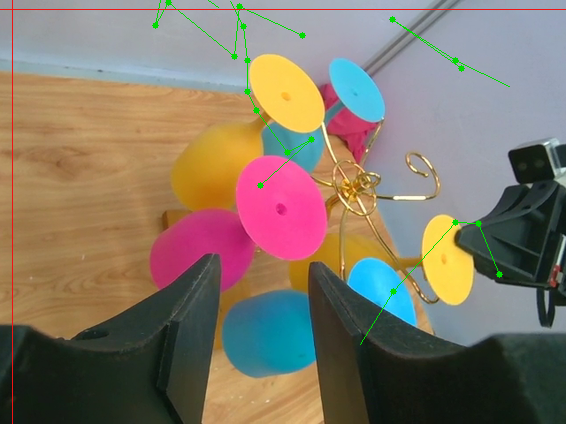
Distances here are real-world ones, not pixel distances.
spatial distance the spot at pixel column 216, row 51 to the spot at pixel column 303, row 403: 636 mm.
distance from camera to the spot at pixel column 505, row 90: 781 mm.
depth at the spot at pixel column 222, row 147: 360 mm.
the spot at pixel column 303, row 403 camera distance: 596 mm.
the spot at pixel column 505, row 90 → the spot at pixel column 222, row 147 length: 678 mm.
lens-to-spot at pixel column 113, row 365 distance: 46 mm.
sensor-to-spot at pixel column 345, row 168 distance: 926 mm.
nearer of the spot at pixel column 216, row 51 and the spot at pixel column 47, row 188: The spot at pixel column 47, row 188.
